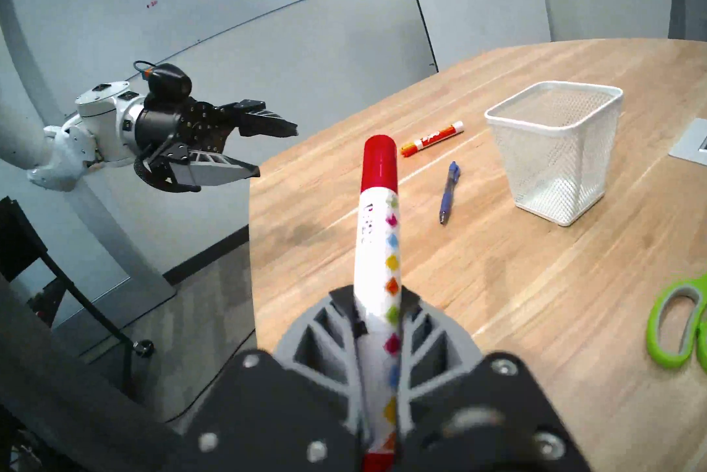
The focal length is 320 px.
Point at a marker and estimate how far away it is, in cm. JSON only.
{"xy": [378, 210], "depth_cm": 12.6}
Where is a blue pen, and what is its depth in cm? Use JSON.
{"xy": [454, 172], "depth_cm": 43.9}
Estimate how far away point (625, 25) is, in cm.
195.8
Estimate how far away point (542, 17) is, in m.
2.328
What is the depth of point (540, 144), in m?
0.254
